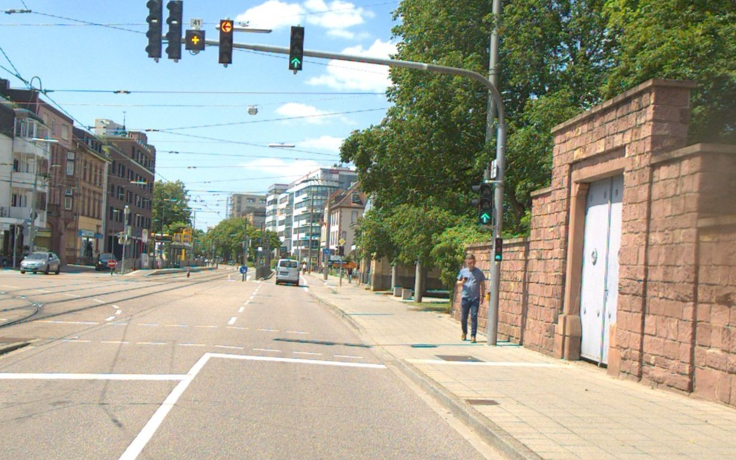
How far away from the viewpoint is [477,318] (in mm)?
20527

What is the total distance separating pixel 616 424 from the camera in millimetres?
8806

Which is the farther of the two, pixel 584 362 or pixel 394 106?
pixel 394 106

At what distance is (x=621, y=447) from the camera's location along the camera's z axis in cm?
760

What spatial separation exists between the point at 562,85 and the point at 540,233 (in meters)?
11.4

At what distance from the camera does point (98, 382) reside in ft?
36.1

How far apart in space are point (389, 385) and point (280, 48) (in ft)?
29.7

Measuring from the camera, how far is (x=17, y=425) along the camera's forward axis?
826 centimetres

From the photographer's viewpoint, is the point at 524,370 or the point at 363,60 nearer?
the point at 524,370

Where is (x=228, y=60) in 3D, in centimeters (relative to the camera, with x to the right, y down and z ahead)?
(-273, -316, 1884)

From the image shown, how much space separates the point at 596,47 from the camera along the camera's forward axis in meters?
28.7

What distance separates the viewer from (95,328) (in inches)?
742

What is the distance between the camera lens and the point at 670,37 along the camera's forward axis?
18875 mm

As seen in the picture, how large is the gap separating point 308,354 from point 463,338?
5.59 metres

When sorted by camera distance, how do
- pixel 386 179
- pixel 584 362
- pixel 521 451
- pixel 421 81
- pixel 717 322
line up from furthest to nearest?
pixel 386 179 > pixel 421 81 > pixel 584 362 > pixel 717 322 > pixel 521 451

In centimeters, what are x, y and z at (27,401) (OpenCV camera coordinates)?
(-346, 166, 956)

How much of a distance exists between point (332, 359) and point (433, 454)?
7.49 metres

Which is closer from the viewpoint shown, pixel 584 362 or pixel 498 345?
pixel 584 362

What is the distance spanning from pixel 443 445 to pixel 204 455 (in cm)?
206

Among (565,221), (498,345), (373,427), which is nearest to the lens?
(373,427)

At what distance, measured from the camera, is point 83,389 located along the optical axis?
10415 mm

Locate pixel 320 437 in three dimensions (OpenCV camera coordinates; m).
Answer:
(-0.41, 1.71, 8.26)

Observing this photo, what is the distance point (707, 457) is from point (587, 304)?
917 cm
